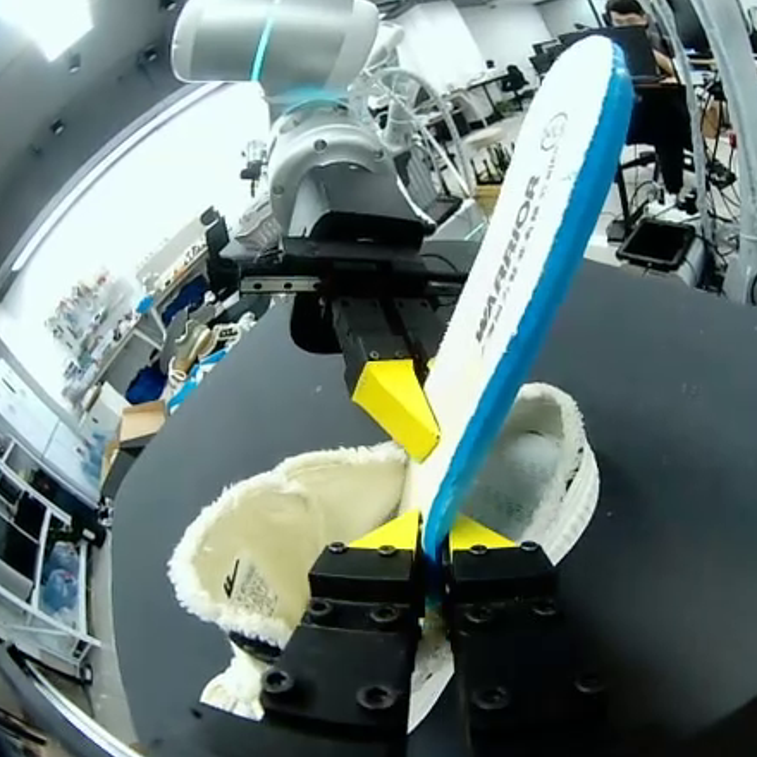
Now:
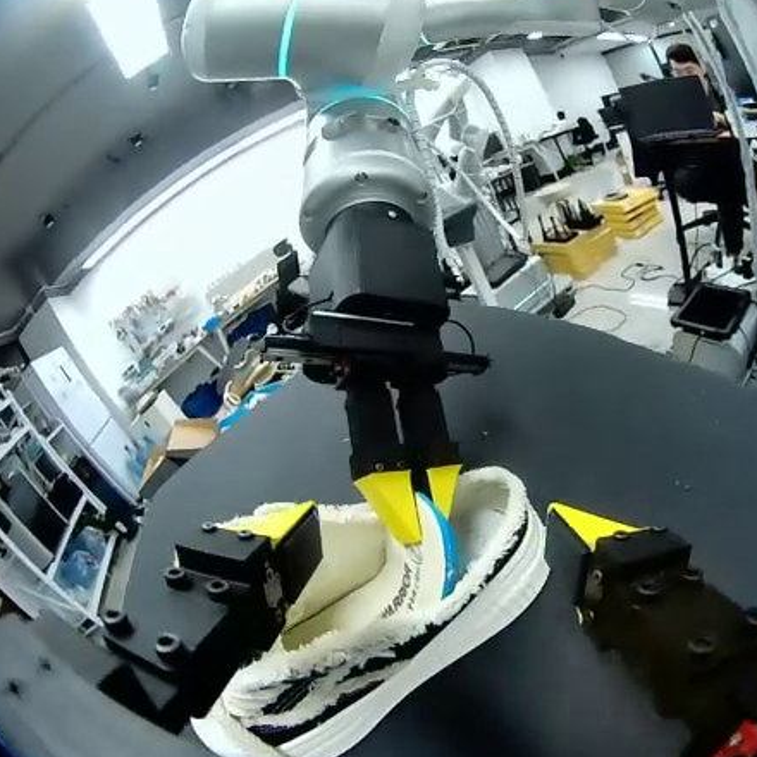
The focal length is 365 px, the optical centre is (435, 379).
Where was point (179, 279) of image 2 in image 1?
[108, 265]
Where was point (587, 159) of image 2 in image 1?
[517, 105]
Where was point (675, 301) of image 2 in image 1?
[614, 238]
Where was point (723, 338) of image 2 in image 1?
[670, 269]
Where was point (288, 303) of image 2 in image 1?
[220, 272]
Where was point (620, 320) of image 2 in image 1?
hidden
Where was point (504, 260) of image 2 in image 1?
[439, 205]
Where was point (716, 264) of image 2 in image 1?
[658, 201]
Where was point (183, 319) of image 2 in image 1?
[116, 304]
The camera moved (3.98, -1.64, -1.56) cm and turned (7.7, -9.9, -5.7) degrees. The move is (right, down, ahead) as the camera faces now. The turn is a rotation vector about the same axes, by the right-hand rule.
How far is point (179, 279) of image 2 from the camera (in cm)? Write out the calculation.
In image 1: (108, 265)
Lens distortion: too large to triangulate
Estimated depth: about 363.7 cm
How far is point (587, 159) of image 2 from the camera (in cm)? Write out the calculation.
In image 1: (517, 105)
Lens distortion: too large to triangulate
Estimated depth: about 484.1 cm
